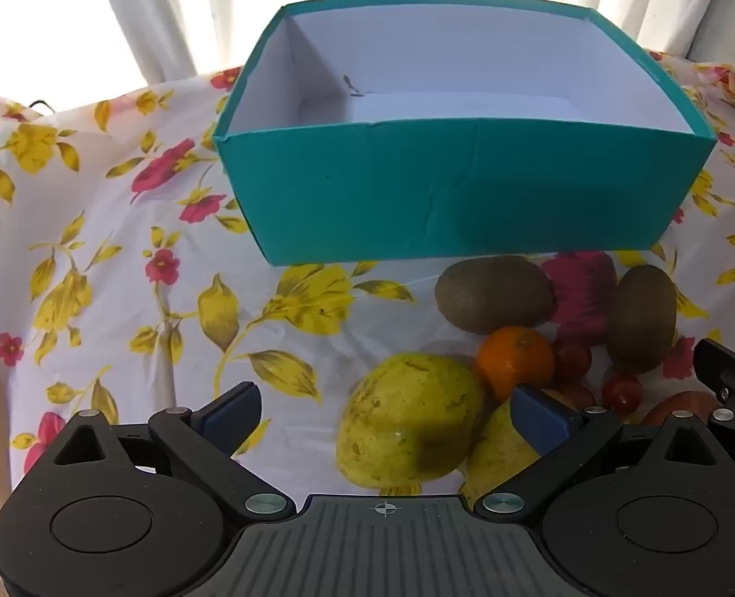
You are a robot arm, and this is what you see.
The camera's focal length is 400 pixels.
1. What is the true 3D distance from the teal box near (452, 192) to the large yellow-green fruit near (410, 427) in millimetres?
Somewhere around 122 millimetres.
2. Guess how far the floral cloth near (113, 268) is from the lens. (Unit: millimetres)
278 millimetres.
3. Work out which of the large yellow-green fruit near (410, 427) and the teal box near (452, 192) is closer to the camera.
The large yellow-green fruit is nearer.
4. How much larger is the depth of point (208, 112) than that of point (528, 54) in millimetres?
Approximately 70 millimetres.
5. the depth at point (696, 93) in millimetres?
Its depth is about 361 millimetres.
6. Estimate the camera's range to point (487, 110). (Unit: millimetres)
Around 338 millimetres.
